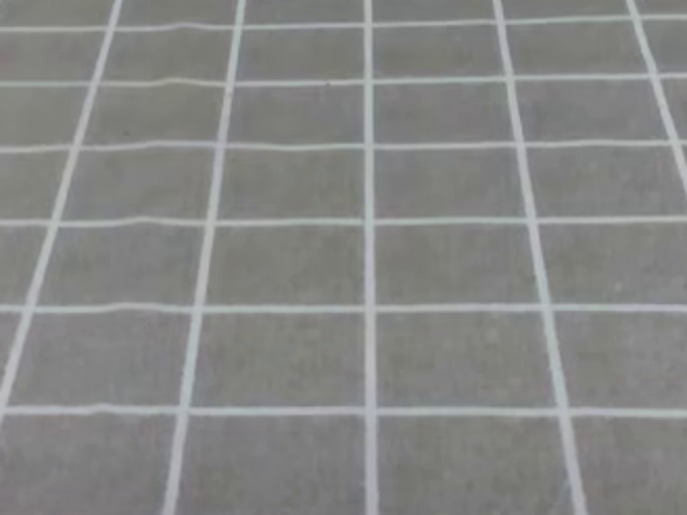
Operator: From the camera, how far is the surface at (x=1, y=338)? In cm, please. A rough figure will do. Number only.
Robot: 35
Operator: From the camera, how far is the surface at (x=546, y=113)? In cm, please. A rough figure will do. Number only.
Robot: 44
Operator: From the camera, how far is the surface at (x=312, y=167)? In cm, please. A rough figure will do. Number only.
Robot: 42
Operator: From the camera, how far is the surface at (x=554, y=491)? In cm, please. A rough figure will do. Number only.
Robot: 31
